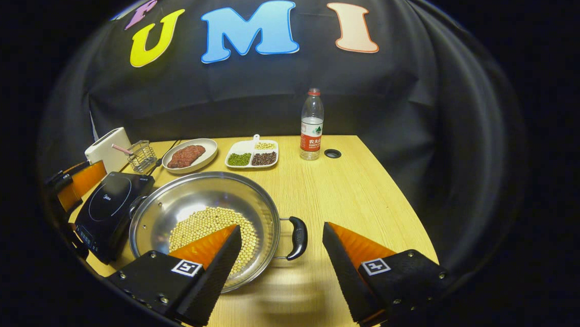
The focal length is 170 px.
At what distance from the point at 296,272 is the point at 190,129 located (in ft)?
2.28

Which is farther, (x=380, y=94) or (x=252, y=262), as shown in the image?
(x=380, y=94)

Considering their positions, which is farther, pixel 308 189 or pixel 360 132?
pixel 360 132

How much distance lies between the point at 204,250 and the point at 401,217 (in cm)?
36.8

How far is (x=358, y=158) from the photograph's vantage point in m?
0.50

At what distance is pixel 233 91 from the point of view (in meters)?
0.52

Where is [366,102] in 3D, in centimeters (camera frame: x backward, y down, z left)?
(-54.6, -25.9, -29.7)

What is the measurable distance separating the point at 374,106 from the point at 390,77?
0.520 feet

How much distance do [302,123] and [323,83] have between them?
22.2 centimetres

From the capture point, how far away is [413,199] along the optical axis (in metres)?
0.67

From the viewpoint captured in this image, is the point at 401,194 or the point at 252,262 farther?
the point at 401,194

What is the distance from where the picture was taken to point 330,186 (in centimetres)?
39.0

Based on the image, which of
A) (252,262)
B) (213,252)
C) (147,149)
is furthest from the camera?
(147,149)

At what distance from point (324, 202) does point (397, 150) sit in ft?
1.67

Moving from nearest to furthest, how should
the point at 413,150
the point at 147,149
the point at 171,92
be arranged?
the point at 147,149 → the point at 171,92 → the point at 413,150

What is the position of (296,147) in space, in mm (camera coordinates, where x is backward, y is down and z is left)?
(-565, -60, -21)

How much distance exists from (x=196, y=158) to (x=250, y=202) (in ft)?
1.09

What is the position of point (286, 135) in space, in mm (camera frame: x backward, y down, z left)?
(-639, -124, 13)

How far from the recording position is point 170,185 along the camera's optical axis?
0.28 meters

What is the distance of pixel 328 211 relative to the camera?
32.3 centimetres

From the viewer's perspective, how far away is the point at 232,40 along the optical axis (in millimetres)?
396

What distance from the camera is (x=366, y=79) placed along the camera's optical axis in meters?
0.49

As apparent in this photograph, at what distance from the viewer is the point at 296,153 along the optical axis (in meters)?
0.53
